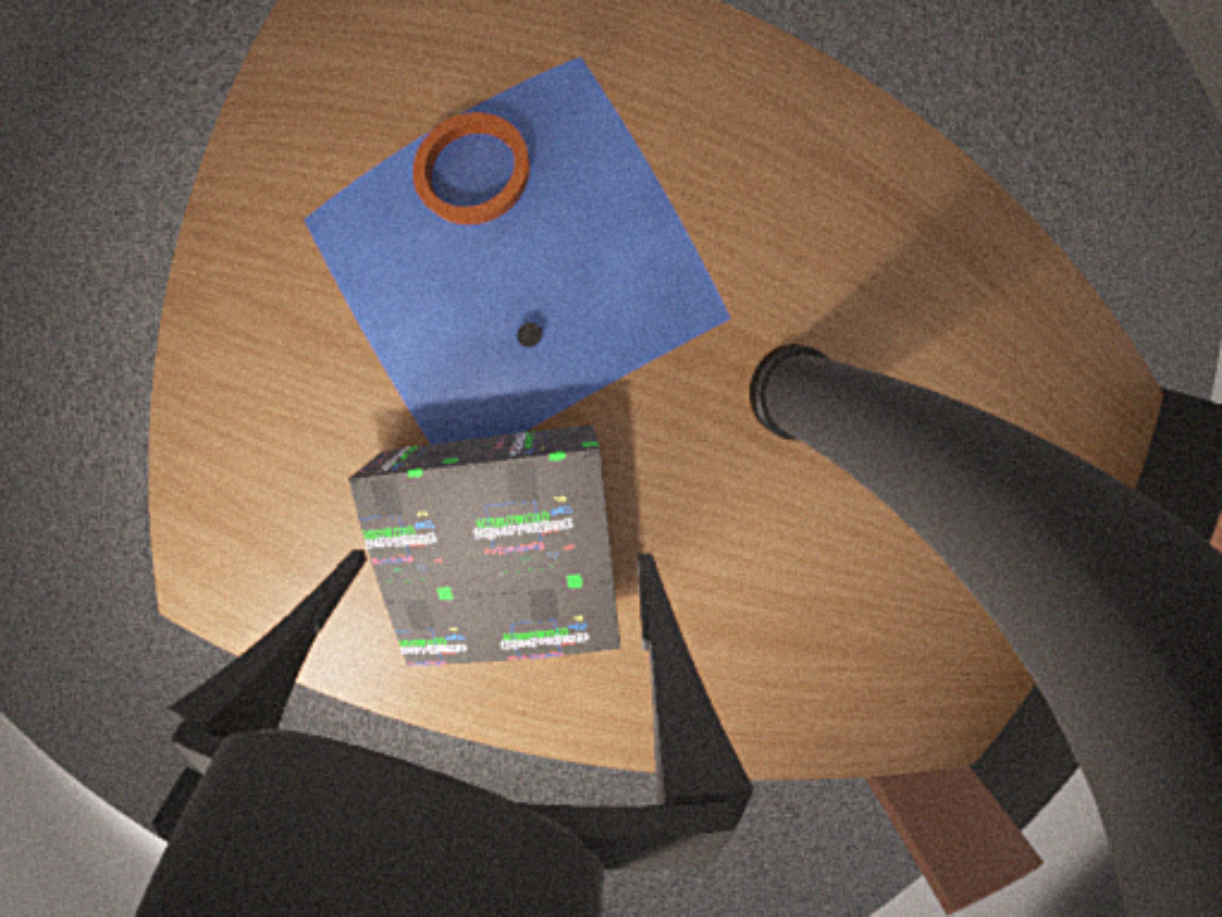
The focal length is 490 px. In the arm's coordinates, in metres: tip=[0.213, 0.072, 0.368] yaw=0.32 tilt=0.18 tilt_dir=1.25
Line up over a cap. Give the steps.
Cap: pixel (528, 335)
Spot straight below the gripper: (537, 400)
Error right in the image: about -0.004 m
Error up in the image: about 0.058 m
Image right, in the arm's axes = (cos(yaw), sin(yaw)) = (cos(0.32), sin(0.32)) = (0.949, 0.315)
Image up, in the arm's axes = (-sin(yaw), cos(yaw)) = (-0.315, 0.949)
Move = error right * image right + error up * image up = -0.004 * (0.949, 0.315) + 0.058 * (-0.315, 0.949) = (-0.022, 0.054) m
Goal = tip + move = (0.213, 0.072) + (-0.022, 0.054) = (0.191, 0.126) m
Distance to move = sqrt((-0.022)^2 + 0.054^2) = 0.058 m
Already lined up (within 0.02 m)? 0.058 >= 0.02, so no
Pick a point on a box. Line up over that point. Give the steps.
Box: pixel (492, 548)
Spot straight below the gripper: (537, 400)
Error right in the image: about -0.038 m
Error up in the image: about -0.100 m
Image right, in the arm's axes = (cos(yaw), sin(yaw)) = (cos(0.32), sin(0.32)) = (0.949, 0.315)
Image up, in the arm's axes = (-sin(yaw), cos(yaw)) = (-0.315, 0.949)
Move = error right * image right + error up * image up = -0.038 * (0.949, 0.315) + (-0.100) * (-0.315, 0.949) = (-0.005, -0.107) m
Goal = tip + move = (0.213, 0.072) + (-0.005, -0.107) = (0.208, -0.035) m
Distance to move = sqrt((-0.005)^2 + (-0.107)^2) = 0.107 m
Already lined up (within 0.02 m)? 0.107 >= 0.02, so no
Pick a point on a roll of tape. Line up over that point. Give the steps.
Roll of tape: pixel (452, 134)
Spot straight below the gripper: (537, 400)
Error right in the image: about -0.066 m
Error up in the image: about 0.241 m
Image right, in the arm's axes = (cos(yaw), sin(yaw)) = (cos(0.32), sin(0.32)) = (0.949, 0.315)
Image up, in the arm's axes = (-sin(yaw), cos(yaw)) = (-0.315, 0.949)
Move = error right * image right + error up * image up = -0.066 * (0.949, 0.315) + 0.241 * (-0.315, 0.949) = (-0.139, 0.208) m
Goal = tip + move = (0.213, 0.072) + (-0.139, 0.208) = (0.074, 0.280) m
Distance to move = sqrt((-0.139)^2 + 0.208^2) = 0.250 m
Already lined up (within 0.02 m)? 0.250 >= 0.02, so no
